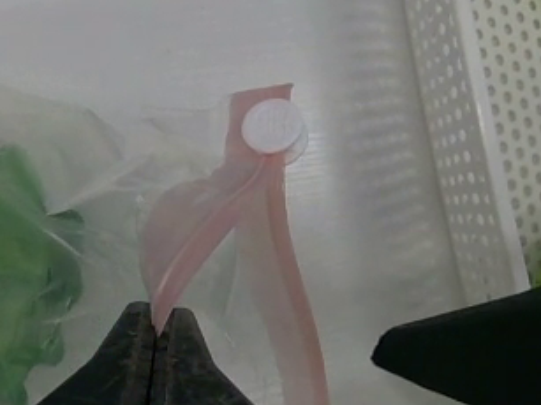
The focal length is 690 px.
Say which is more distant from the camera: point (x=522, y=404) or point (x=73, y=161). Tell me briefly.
Point (x=73, y=161), it's more distant.
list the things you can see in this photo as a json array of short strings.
["pink translucent strip", "round white disc", "clear plastic", "green item", "white perforated basket", "dark gripper jaws", "black pointed object"]
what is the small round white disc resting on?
the round white disc is on the pink translucent strip.
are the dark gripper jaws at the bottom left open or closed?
closed, pinching something
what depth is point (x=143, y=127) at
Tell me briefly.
Roughly 37.4 centimeters from the viewpoint.
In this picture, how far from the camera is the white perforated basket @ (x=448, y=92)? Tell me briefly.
Roughly 37.7 centimeters.
